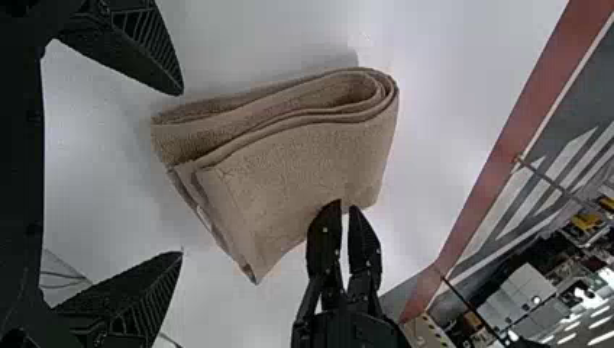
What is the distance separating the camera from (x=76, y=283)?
28.6cm

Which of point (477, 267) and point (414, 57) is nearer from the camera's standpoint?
point (414, 57)

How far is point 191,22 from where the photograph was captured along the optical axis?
0.639ft

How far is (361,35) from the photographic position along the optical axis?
0.263 m

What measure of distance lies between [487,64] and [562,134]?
12.717ft

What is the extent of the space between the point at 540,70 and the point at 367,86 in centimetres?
259.2

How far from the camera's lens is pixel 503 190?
3.594 m

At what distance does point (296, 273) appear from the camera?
19.45 inches

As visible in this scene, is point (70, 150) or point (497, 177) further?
point (497, 177)

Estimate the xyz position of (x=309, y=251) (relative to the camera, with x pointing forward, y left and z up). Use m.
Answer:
(0.321, -0.002, -0.081)

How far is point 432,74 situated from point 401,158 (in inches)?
4.78

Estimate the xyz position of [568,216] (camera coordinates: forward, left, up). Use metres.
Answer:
(6.918, -5.822, -0.983)

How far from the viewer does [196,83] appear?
0.221m

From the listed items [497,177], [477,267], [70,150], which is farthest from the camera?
[477,267]

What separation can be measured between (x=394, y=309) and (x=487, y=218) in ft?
6.913

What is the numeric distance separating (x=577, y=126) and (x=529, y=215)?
2.306 m

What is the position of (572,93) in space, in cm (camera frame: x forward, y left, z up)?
(275.4, -235.5, 70.2)

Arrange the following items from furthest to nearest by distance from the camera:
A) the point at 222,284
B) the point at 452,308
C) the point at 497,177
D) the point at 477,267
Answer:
the point at 452,308
the point at 477,267
the point at 497,177
the point at 222,284

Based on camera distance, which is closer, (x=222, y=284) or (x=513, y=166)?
(x=222, y=284)

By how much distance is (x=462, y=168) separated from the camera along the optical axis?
546mm

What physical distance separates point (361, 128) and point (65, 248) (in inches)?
10.46

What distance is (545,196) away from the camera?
4.822 metres

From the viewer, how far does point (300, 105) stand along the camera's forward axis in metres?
0.259
